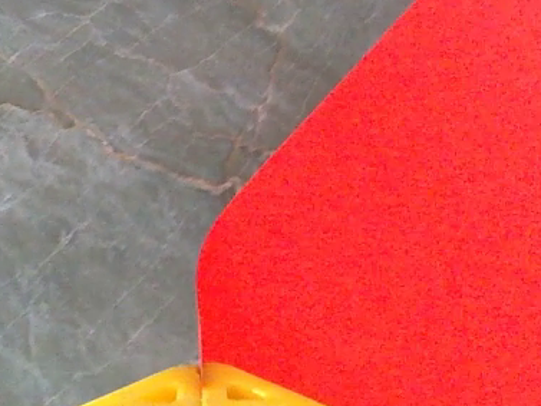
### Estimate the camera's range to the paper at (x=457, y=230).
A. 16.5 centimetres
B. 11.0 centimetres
A

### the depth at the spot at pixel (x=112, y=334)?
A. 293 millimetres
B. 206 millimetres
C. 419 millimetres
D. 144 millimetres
D

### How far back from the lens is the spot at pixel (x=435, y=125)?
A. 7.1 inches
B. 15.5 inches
A

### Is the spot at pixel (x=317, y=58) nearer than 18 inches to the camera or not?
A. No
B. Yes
B

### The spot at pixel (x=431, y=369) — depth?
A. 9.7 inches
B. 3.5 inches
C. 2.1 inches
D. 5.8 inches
D

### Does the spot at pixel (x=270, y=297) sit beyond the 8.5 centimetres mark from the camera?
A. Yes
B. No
A

